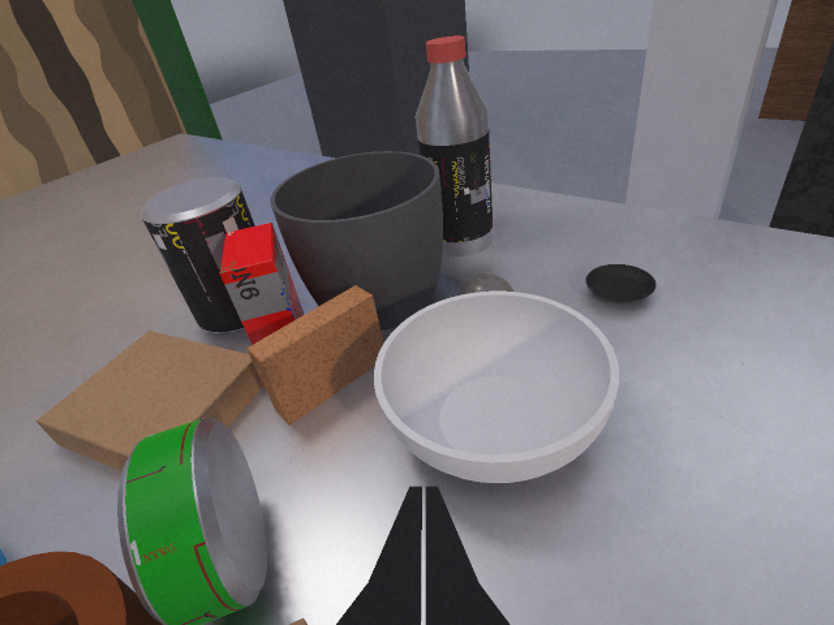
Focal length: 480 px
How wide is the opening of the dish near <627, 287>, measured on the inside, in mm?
48
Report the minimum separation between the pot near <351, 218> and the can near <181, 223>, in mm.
26
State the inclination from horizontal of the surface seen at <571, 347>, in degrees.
67
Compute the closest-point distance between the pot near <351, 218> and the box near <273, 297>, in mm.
3
